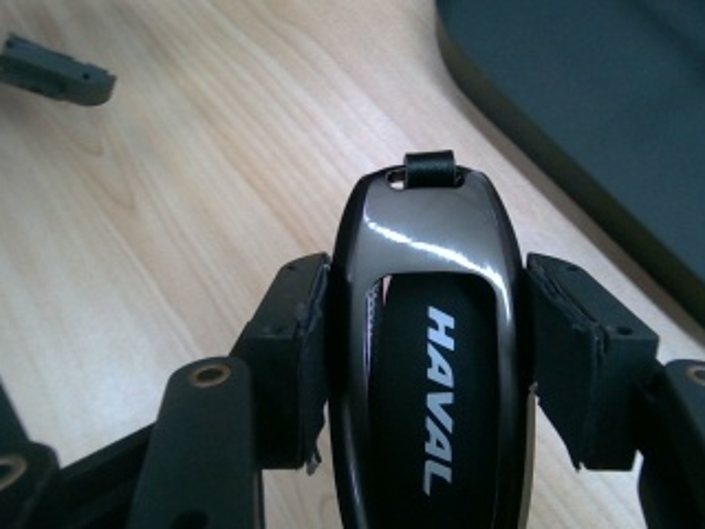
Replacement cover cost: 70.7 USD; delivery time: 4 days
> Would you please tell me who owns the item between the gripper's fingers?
I'm sorry, but I can't tell who owns it from the photo.
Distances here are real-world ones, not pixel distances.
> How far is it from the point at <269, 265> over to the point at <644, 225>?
16.3 cm.
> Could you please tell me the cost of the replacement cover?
70.7 USD
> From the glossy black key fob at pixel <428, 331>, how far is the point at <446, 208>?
2.5 cm.
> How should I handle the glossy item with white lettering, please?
Please grip it gently by its sides, so that its shiny casing isn't scratched and no buttons are pressed by accident.
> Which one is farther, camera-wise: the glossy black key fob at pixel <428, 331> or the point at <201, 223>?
The point at <201, 223>.
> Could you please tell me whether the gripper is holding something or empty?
The gripper is holding something between its two fingers.
